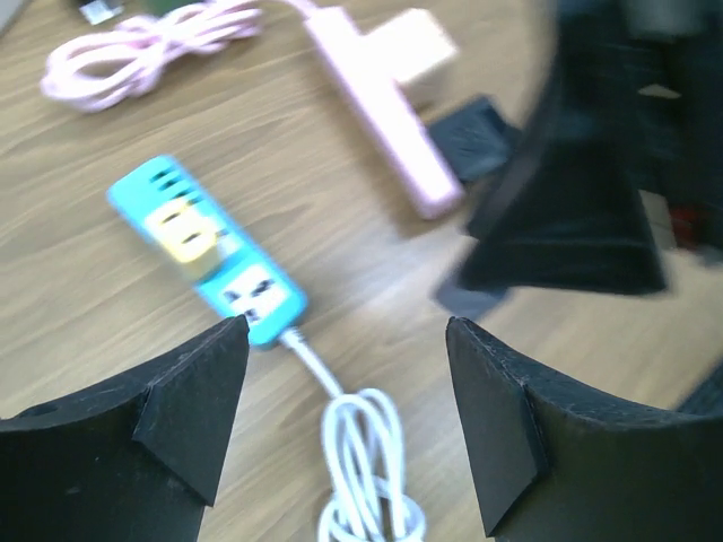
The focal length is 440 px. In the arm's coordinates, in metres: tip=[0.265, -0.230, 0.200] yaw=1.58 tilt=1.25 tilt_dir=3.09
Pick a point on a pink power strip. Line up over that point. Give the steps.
Pink power strip: at (384, 102)
Going straight down, the gripper lands at: (311, 388)
Offset right in the image ≈ 0.047 m
Offset up in the image ≈ 0.219 m
Image right, in the arm's axes = (cos(yaw), sin(yaw)) = (cos(1.58), sin(1.58)) = (-0.009, 1.000)
Image up, in the arm's axes = (-sin(yaw), cos(yaw)) = (-1.000, -0.009)
Move = offset right × image right + offset up × image up = 0.047 × (-0.009, 1.000) + 0.219 × (-1.000, -0.009) = (-0.219, 0.045) m
Goal = tip + move = (0.265, -0.230) + (-0.219, 0.045) = (0.046, -0.185) m
Distance to move = √((-0.219)² + 0.045²) = 0.224 m
Lined up already (within 0.02 m)? 0.224 ≥ 0.02, so no
